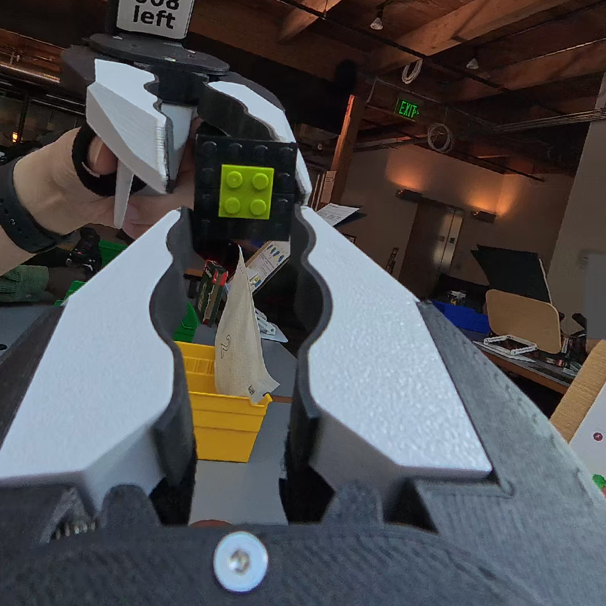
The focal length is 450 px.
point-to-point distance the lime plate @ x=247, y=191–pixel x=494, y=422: 4 in
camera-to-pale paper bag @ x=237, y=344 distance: 27 in
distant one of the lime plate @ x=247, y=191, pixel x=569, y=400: Pixel x=569, y=400
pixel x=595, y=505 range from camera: 3 in
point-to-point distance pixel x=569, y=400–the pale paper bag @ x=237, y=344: 16 in
